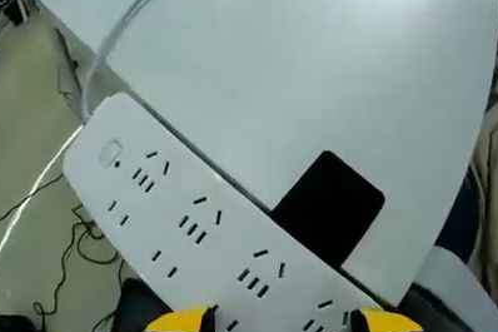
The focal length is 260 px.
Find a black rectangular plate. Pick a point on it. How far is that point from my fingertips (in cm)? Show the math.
Where the fingertips would meet: at (274, 290), depth ≈ 12.4 cm
Black rectangular plate: at (327, 209), depth ≈ 14.9 cm
Forward = object depth − fingertip depth = 14.9 − 12.4 = 2.5 cm
Right of the fingertips ≈ 3.0 cm
Down from the fingertips ≈ -3.9 cm
Total distance = √(forward² + right² + down²) = √(2.5² + 3.0² + (-3.9)²) = 5.5 cm
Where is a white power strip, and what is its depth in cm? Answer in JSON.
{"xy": [199, 246], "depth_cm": 12.8}
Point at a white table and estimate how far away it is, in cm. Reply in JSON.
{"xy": [337, 51], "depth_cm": 18.8}
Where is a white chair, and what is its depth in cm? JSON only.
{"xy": [462, 290], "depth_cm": 23.1}
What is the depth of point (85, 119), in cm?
15.3
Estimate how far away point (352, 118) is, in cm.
16.9
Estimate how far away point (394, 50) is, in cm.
19.6
